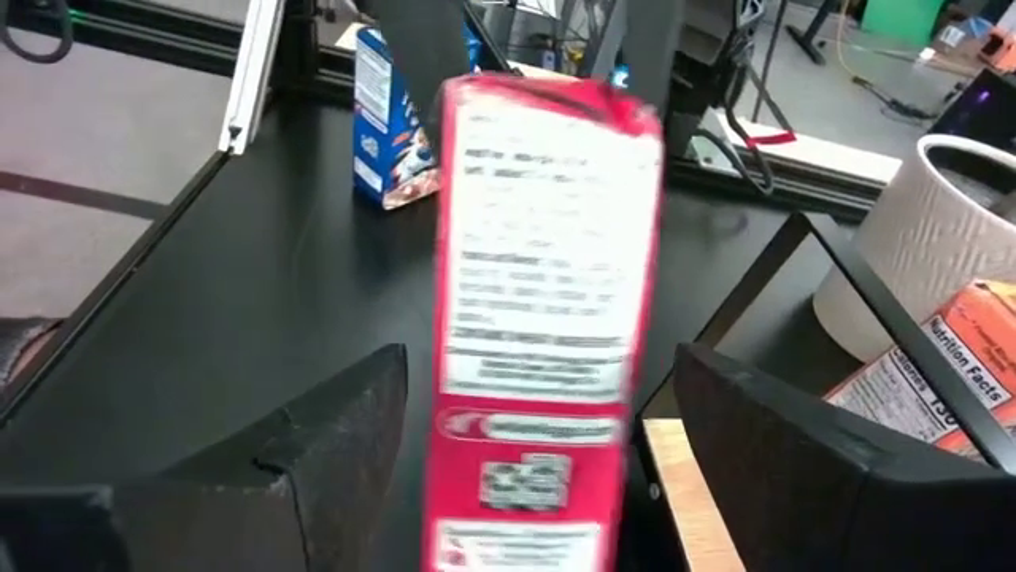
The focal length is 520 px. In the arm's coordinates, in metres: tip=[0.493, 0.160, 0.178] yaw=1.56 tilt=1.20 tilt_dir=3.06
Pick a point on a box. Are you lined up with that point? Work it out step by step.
Box: at (540, 302)
Spot straight below the gripper: (555, 373)
Gap right in the picture ≈ -0.008 m
Gap up in the picture ≈ -0.001 m
Picture right, in the arm's axes = (cos(yaw), sin(yaw)) = (cos(1.56), sin(1.56)) = (0.011, 1.000)
Picture up, in the arm's axes = (-sin(yaw), cos(yaw)) = (-1.000, 0.011)
Move = gap right × picture right + gap up × picture up = -0.008 × (0.011, 1.000) + (-0.001) × (-1.000, 0.011) = (0.001, -0.008) m
Target = tip + move = (0.493, 0.160) + (0.001, -0.008) = (0.494, 0.152) m
Distance to move = √(0.001² + (-0.008)²) = 0.008 m
Lined up (within 0.02 m)? 0.008 < 0.02, so yes
